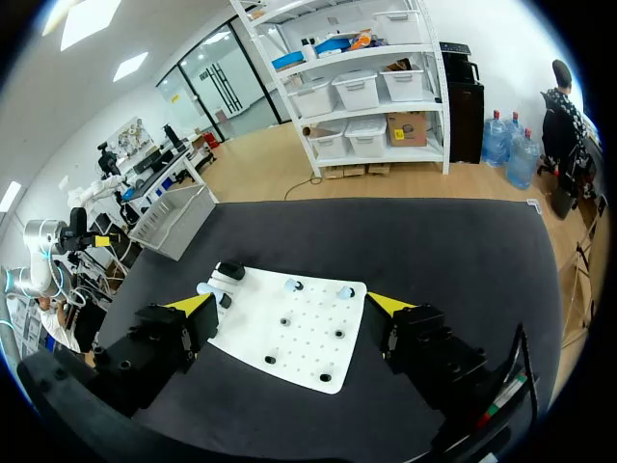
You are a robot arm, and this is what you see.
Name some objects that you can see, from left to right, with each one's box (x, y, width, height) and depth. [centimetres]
white perforated board: [207, 267, 159, 128], 25.4 cm
blue tray: [272, 51, 32, 18], 111.4 cm
white plastic storage bin: [289, 77, 47, 41], 122.9 cm
white metal shelf: [298, 90, 145, 36], 96.9 cm
white plastic storage bin: [308, 119, 45, 40], 155.3 cm
white metal shelf: [317, 136, 126, 31], 126.8 cm
cardboard box: [324, 166, 20, 13], 177.9 cm
white plastic storage bin: [332, 70, 47, 41], 106.1 cm
cardboard box: [344, 165, 21, 12], 168.2 cm
white plastic storage bin: [345, 115, 42, 42], 133.2 cm
cardboard box: [368, 163, 22, 13], 154.8 cm
white plastic storage bin: [381, 65, 43, 36], 96.9 cm
cardboard box: [388, 112, 39, 35], 126.7 cm

